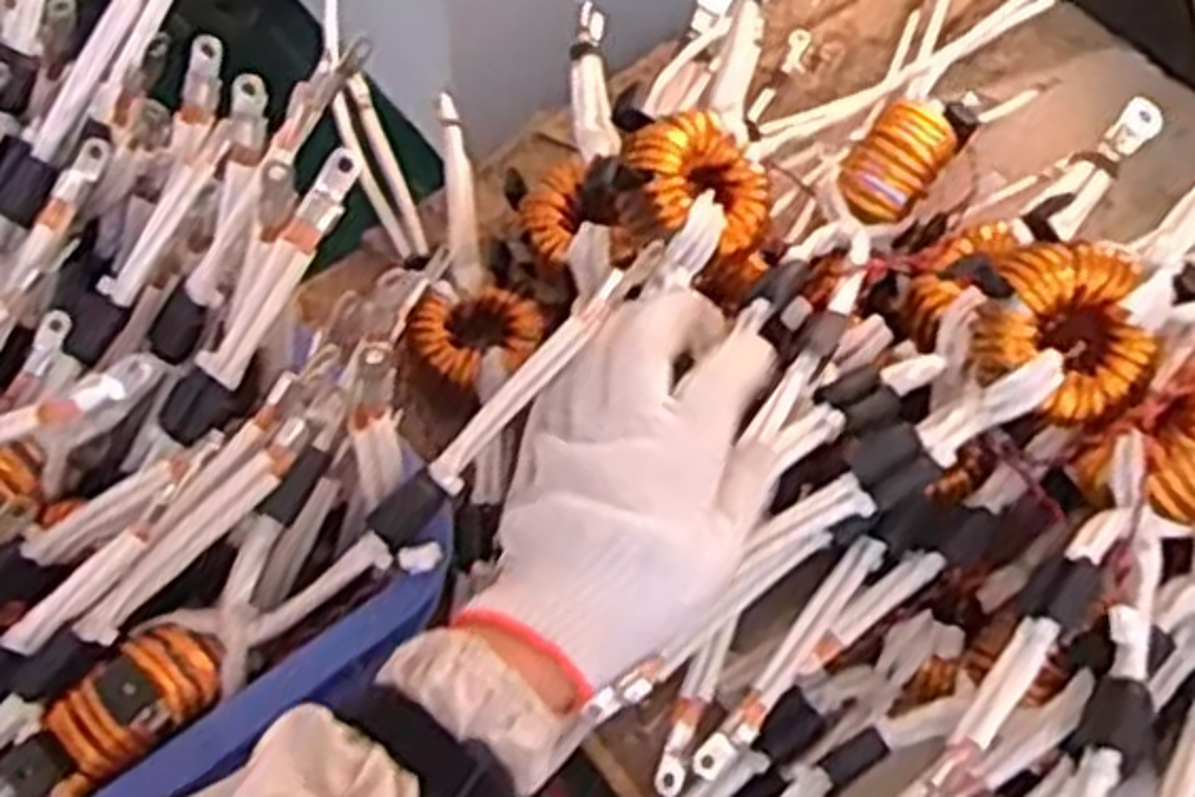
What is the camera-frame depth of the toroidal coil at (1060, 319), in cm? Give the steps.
Edges: (970, 342), (1159, 341)
Physical size across the view ≈ 8.4 cm
Size in pixels = sqrt((1159 - 970)^2 + (342 - 341)^2) = 189 px
Focal length ≈ 1320 px
Depth = focal length * physical size / size in pixels = 1320 * 8.4 / 189 = 58.7 cm
